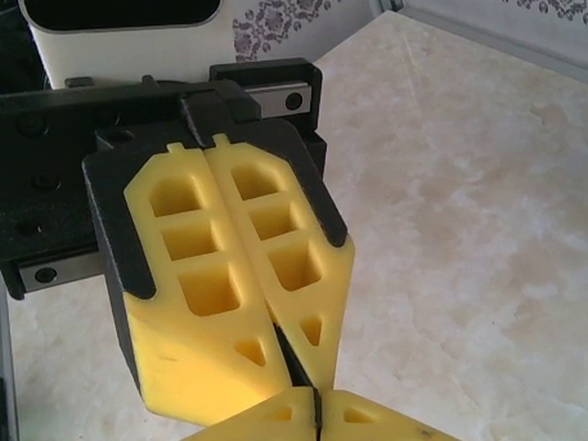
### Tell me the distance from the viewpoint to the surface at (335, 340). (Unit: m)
Approx. 0.102 m

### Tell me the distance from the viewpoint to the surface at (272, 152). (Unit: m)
Approx. 0.124 m

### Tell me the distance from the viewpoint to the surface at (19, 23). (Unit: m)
Approx. 0.176 m

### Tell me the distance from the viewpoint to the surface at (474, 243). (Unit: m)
Approx. 0.457 m

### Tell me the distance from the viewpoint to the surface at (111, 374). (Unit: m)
Approx. 0.540 m

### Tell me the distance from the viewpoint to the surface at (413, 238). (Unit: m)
Approx. 0.490 m

